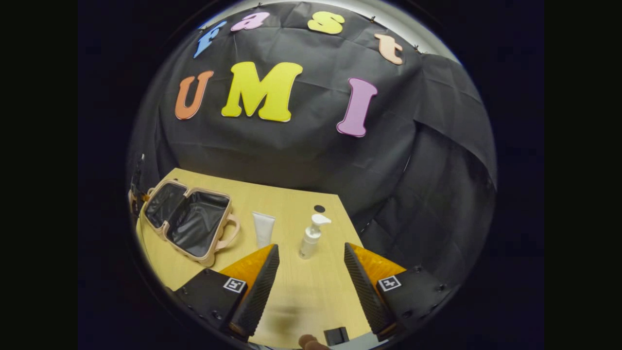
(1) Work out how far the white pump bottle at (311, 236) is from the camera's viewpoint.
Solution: 40.4 cm.
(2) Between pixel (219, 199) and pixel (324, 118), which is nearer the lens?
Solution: Pixel (219, 199).
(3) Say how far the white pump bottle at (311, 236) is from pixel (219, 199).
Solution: 38.2 cm.
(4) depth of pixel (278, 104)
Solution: 61.1 cm.
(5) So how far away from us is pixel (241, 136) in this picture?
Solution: 67.1 cm.
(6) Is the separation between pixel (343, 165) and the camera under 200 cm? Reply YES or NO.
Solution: YES.
